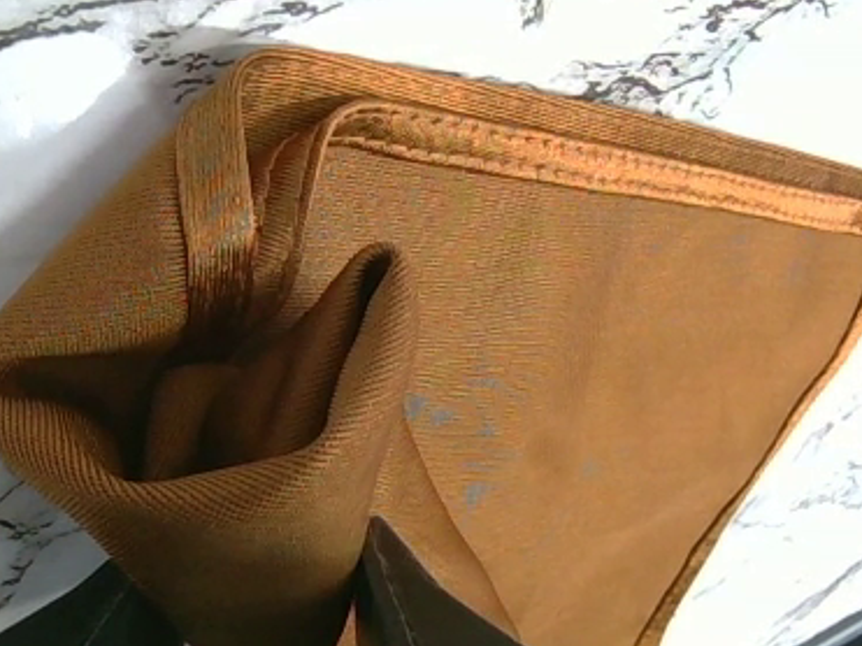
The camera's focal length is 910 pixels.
- the soft rust-brown cloth napkin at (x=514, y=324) forward separation from the fingertips along the tool axis: 3.8 cm
- the soft rust-brown cloth napkin sideways correction: right 4.4 cm
